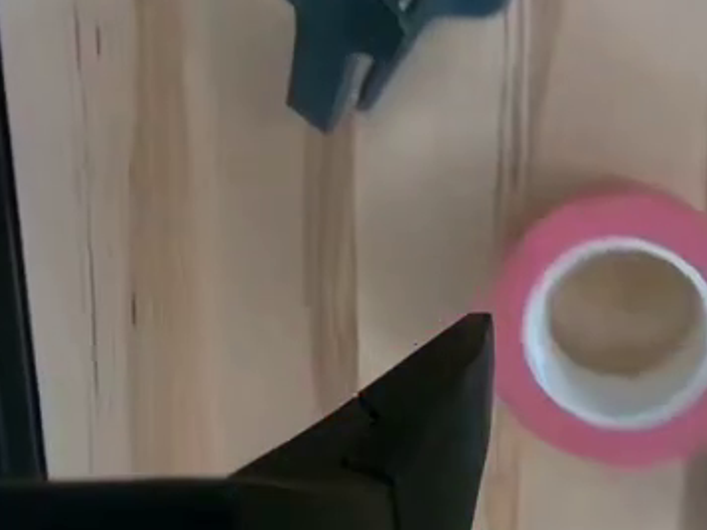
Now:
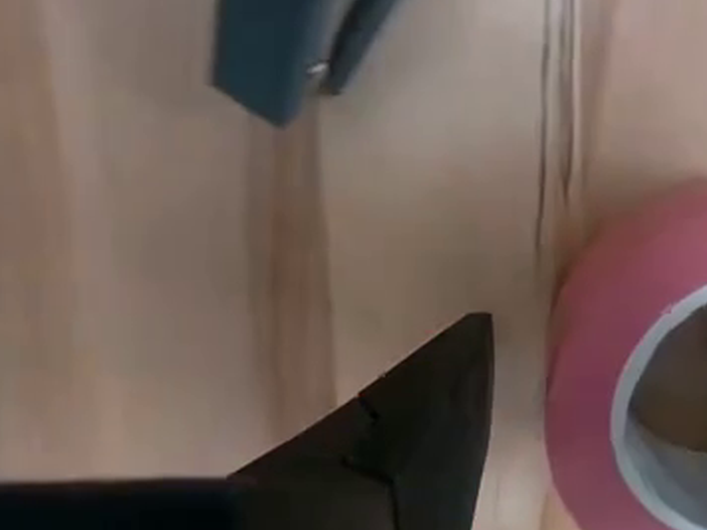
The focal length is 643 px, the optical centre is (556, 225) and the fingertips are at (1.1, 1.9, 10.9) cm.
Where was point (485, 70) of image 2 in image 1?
[463, 98]
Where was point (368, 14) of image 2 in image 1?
[383, 66]
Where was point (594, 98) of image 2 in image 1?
[536, 120]
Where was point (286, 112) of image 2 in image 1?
[330, 125]
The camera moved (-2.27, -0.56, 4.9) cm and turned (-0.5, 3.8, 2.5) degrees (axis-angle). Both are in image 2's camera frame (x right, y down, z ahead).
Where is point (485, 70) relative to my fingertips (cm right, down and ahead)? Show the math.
Same point in image 1: (463, 98)
Lens distortion: small
With the camera's turn undone = (463, 98) rotated by (0.5, -3.8, -2.5) degrees = (413, 96)
Shift in x = 413 - 485 = -72 px
Pixels from centre = 413 - 556 = -143 px
Depth = (focal length * move right - pixels from centre * move ahead) / shift = (643 * (-2.27) - (-143) * 4.9) / (-72) = (-1459.61 - (-700.7)) / (-72) = -758.91 / (-72) = 10.5 cm
Right of the camera = (x - centre x) * depth / focal length = (485 - 556) * 10.5 / 643 = -1.2 cm
Down from the camera = (y - centre y) * depth / focal length = (70 - 225) * 10.5 / 643 = -2.5 cm
From the fingertips = (right, down, depth) - fingertips = (-1.2, -2.5, 10.5) - (1.1, 1.9, 10.9) = (-2.3, -4.4, -0.4) cm
Between the fingers? no
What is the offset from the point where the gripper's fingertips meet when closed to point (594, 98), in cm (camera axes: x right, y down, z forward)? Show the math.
Same point in image 1: (536, 120)
Lens distortion: small
With the camera's turn undone = (536, 120) rotated by (0.5, -3.8, -2.5) degrees = (488, 116)
Shift in x = 488 - 594 = -106 px
Pixels from centre = 488 - 556 = -68 px
Depth = (focal length * move right - pixels from centre * move ahead) / shift = (643 * (-2.27) - (-68) * 4.9) / (-106) = (-1459.61 - (-333.2)) / (-106) = -1126.41 / (-106) = 10.6 cm
Right of the camera = (x - centre x) * depth / focal length = (594 - 556) * 10.6 / 643 = 0.6 cm
Down from the camera = (y - centre y) * depth / focal length = (98 - 225) * 10.6 / 643 = -2.1 cm
From the fingertips = (right, down, depth) - fingertips = (0.6, -2.1, 10.6) - (1.1, 1.9, 10.9) = (-0.5, -4.0, -0.3) cm
Between the fingers? no
